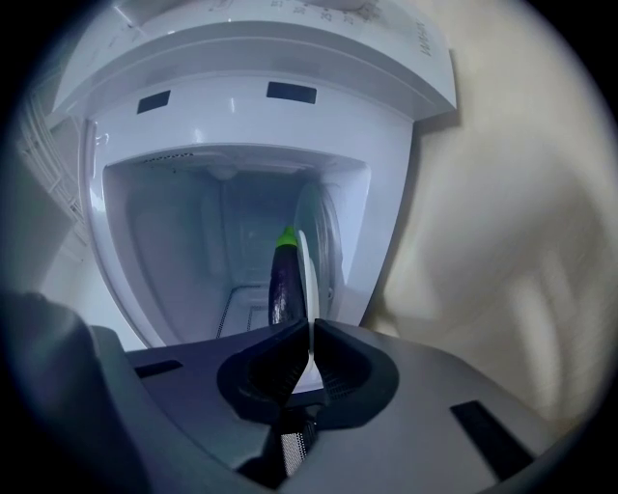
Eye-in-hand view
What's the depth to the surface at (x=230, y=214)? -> 278 mm.
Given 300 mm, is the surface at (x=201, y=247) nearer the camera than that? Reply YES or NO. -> YES.
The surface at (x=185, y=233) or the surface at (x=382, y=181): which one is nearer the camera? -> The surface at (x=382, y=181).
